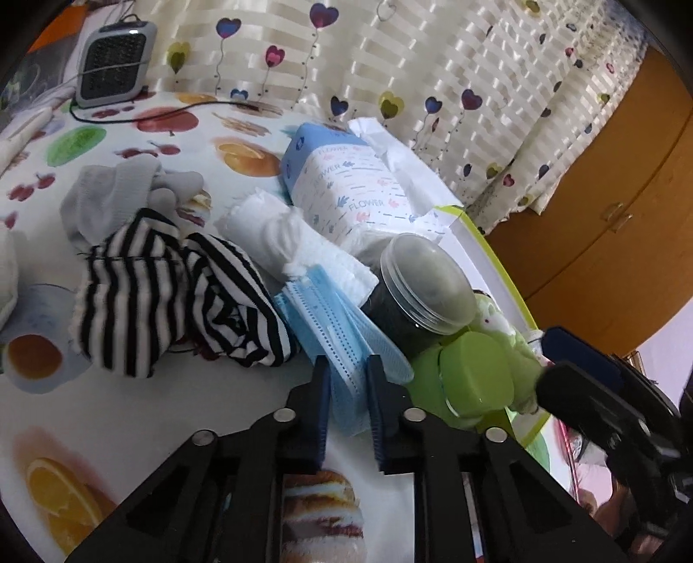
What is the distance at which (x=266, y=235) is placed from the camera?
0.140 metres

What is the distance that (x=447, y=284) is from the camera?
0.155 metres

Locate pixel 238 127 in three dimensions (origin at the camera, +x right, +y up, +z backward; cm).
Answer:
(-13.6, 21.0, -27.0)

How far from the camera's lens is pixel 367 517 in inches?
4.27

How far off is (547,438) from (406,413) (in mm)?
291

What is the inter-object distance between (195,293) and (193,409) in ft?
0.183

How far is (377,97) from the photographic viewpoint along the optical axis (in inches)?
20.23

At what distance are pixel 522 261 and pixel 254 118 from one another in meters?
1.001

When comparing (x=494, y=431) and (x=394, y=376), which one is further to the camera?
(x=394, y=376)

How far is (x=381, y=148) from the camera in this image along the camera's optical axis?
0.195 meters

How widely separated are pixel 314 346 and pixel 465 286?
10.8cm

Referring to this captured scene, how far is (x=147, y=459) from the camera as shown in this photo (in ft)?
0.257

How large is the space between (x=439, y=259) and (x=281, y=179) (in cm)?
17.0

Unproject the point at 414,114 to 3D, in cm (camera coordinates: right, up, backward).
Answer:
(17.0, 44.5, -53.7)

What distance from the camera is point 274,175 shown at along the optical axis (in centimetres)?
24.1

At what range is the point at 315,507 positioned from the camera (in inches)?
4.03

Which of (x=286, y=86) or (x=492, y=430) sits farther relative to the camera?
(x=286, y=86)

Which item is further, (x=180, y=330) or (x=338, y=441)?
(x=338, y=441)

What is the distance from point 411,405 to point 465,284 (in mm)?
109

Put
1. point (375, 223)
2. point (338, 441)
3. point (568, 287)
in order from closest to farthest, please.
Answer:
1. point (338, 441)
2. point (375, 223)
3. point (568, 287)

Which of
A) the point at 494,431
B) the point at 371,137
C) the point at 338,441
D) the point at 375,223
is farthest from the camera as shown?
the point at 371,137

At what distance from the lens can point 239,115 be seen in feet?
0.968

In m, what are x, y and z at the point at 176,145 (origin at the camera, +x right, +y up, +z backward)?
(-0.173, 0.153, -0.201)
